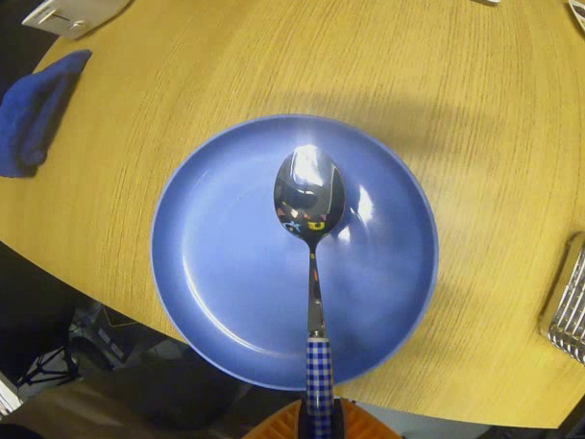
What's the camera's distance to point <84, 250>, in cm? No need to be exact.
About 30cm.
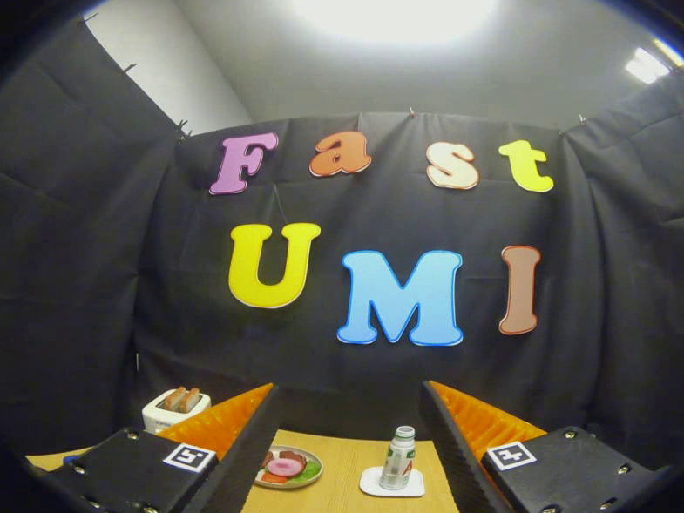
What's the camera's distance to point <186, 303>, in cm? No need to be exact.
About 87cm.
